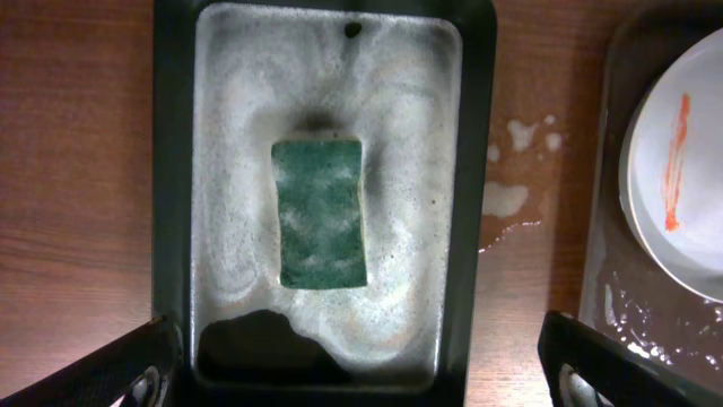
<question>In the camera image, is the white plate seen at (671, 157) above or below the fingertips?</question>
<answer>Above.</answer>
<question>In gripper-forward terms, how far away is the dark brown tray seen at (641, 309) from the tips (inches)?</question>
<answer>5.3 inches.</answer>
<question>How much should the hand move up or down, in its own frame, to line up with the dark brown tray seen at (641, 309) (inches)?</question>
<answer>4.5 inches down.</answer>
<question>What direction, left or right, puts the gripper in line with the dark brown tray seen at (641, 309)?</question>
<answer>Right.</answer>
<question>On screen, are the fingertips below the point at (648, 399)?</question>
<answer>No.</answer>
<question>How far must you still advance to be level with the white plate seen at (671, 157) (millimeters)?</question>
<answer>174 millimeters.</answer>
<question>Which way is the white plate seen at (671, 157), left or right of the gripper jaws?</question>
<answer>Right.</answer>
